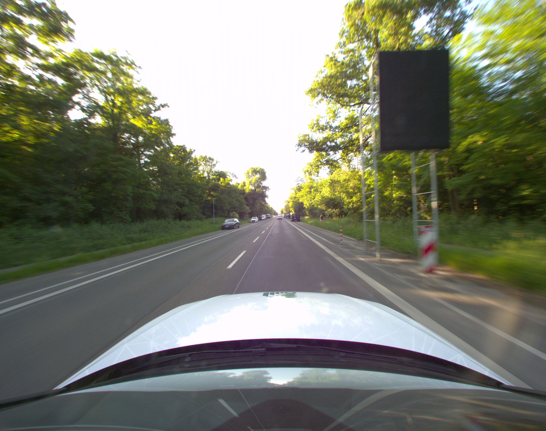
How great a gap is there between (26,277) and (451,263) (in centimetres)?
1295

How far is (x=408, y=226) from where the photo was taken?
45.1ft

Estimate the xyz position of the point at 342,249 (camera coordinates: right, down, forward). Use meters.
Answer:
(2.86, 1.52, 8.89)

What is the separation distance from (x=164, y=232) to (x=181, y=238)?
6.44 meters

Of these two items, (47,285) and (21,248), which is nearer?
(47,285)

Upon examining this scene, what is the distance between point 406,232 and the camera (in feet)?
46.5

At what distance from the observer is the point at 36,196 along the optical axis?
13632 millimetres

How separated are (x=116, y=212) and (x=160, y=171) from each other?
25.2 ft

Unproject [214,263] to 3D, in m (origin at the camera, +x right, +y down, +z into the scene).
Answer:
(-2.02, 1.58, 6.62)

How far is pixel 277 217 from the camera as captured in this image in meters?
73.9

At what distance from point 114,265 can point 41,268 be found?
2324 mm

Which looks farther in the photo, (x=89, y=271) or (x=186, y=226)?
(x=186, y=226)

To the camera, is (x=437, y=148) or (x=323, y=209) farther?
(x=323, y=209)

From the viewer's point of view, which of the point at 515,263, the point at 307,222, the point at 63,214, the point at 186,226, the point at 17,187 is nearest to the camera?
the point at 515,263

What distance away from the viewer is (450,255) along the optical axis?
580 centimetres

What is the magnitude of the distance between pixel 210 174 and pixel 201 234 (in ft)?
150

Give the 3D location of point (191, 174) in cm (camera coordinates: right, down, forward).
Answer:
(-1549, -703, 3697)

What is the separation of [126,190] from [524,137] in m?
25.5

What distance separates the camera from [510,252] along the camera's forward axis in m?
5.30

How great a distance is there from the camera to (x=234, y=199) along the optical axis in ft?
195

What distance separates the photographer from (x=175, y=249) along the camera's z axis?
11.1m

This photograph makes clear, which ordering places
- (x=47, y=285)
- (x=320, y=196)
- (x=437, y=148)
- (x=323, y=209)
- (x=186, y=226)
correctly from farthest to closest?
(x=323, y=209), (x=320, y=196), (x=186, y=226), (x=437, y=148), (x=47, y=285)

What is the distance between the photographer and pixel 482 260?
16.5 feet
